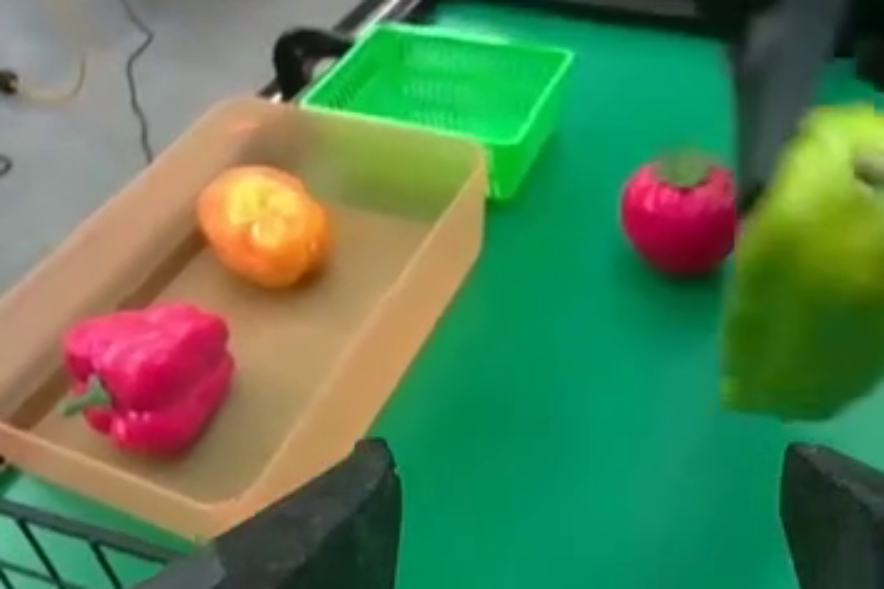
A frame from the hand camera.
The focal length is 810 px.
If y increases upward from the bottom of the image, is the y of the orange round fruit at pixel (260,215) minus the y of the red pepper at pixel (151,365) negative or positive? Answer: positive
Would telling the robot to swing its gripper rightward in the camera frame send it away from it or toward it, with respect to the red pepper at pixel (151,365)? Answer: away from it
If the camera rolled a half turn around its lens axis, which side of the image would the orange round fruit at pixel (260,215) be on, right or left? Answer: right
